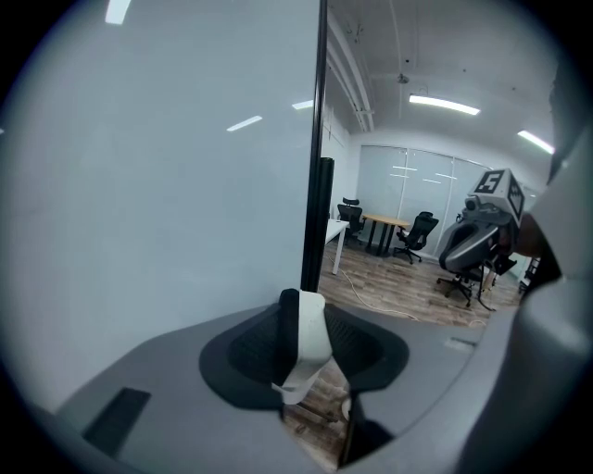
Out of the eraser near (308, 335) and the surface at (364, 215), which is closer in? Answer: eraser near (308, 335)
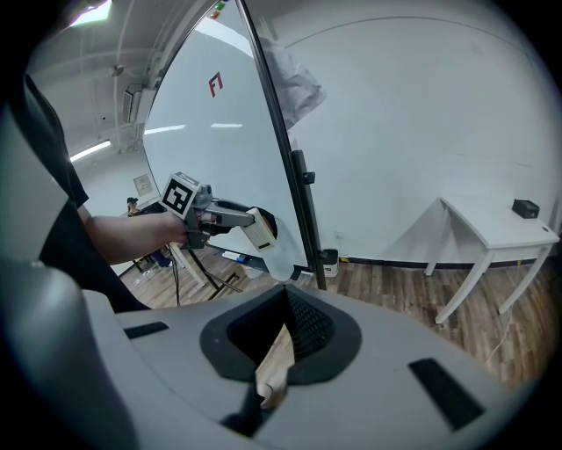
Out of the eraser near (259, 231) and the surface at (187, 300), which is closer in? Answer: eraser near (259, 231)
